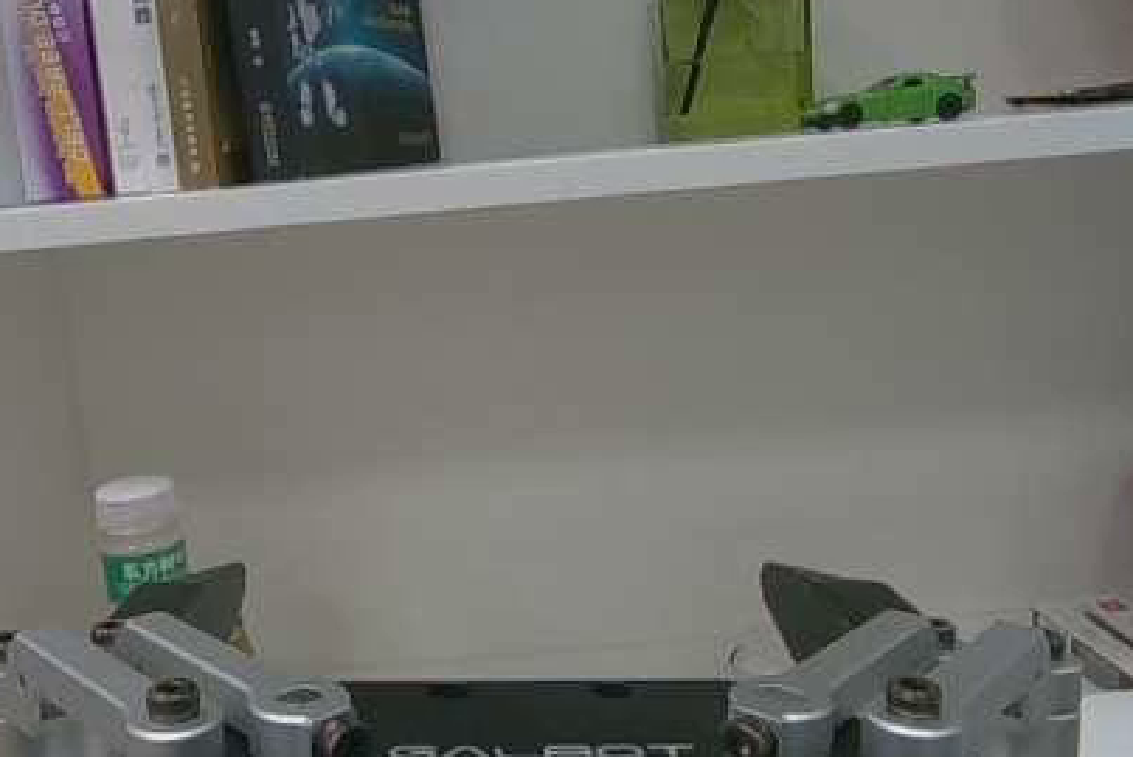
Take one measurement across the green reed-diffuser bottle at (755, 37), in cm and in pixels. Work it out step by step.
Physical span ≈ 8.9 cm
Edge pixels: (659, 37), (811, 37)
Apparent span = 811 - 659 = 152 px
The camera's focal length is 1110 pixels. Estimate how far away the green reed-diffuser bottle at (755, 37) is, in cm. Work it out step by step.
Distance = focal length × physical span / apparent span = 1110 × 8.9 / 152 = 65.0 cm
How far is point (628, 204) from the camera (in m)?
0.70
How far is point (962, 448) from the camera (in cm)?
74.0
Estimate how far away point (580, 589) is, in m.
0.76
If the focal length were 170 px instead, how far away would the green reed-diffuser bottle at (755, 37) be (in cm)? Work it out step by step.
Distance = focal length × physical span / apparent span = 170 × 8.9 / 152 = 10.0 cm
